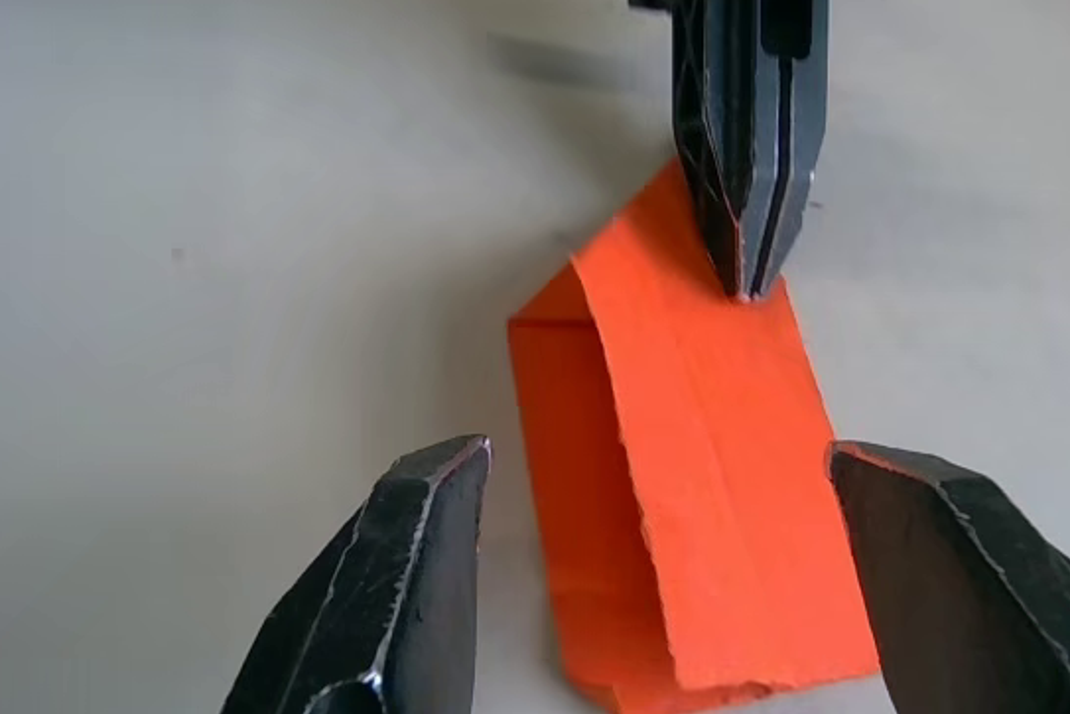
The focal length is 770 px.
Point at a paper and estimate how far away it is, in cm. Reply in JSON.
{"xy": [702, 582], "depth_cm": 13.1}
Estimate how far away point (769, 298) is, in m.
0.180
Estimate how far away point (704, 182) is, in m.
0.176
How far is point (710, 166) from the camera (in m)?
0.172
